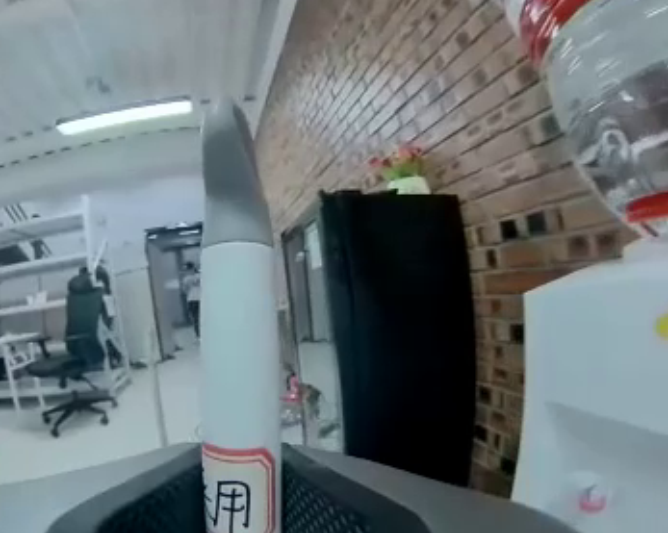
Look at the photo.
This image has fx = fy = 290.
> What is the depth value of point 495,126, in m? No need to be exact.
Maybe 0.70 m.
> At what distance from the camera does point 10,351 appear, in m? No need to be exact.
1.58 m, roughly.
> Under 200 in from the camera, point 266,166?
yes
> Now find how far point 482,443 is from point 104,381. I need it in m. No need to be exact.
I'd say 3.11 m.
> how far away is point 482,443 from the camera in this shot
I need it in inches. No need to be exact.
I'd estimate 32 in.
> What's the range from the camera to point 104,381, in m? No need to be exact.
Approximately 2.16 m.
